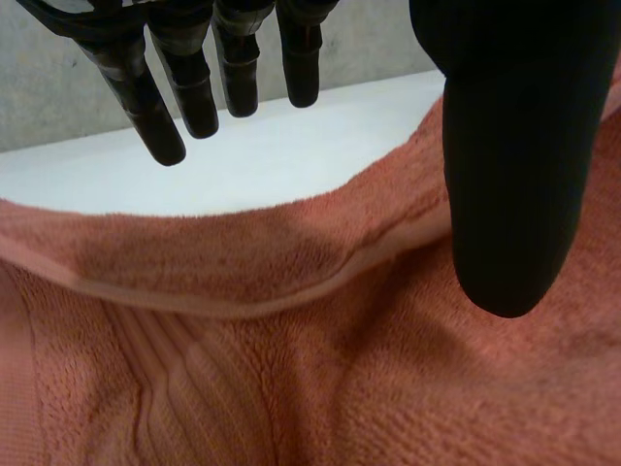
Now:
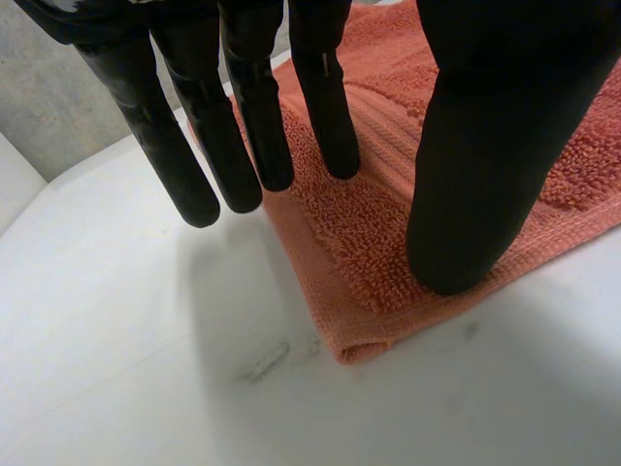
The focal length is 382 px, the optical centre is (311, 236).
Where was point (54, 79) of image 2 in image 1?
out of view
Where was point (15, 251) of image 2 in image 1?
out of view
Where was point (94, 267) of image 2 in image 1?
out of view
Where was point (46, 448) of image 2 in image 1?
out of view
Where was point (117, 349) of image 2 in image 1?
out of view
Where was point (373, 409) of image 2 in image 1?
out of view
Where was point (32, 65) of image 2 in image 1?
out of view
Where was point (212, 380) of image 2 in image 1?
out of view
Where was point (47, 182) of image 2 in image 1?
out of view
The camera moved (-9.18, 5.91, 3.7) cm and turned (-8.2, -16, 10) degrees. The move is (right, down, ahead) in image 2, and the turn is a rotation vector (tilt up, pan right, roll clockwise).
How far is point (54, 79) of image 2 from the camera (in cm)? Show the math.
Match in image 1: out of view, so can't triangulate
Depth ≈ 53.4 cm
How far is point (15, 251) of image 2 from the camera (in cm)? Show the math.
Match in image 1: out of view, so can't triangulate
Depth ≈ 32.1 cm
